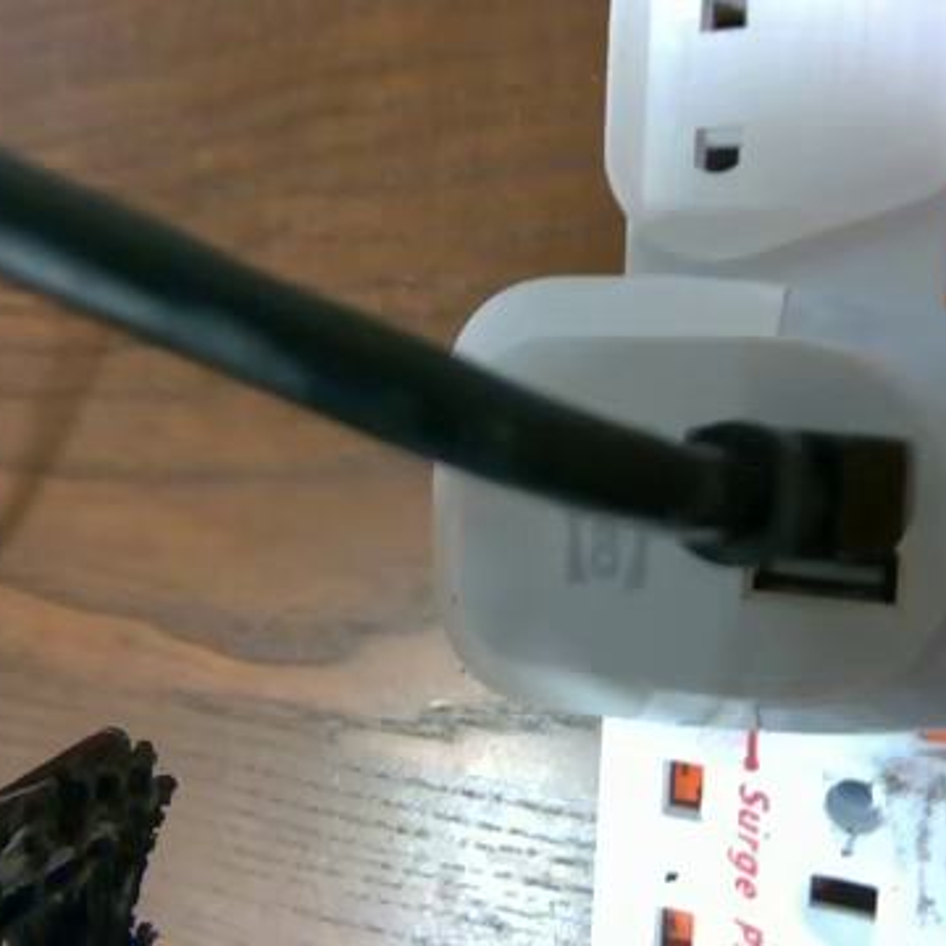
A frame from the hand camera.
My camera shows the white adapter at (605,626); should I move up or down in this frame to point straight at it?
up
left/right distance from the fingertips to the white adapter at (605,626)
right by 0.7 cm
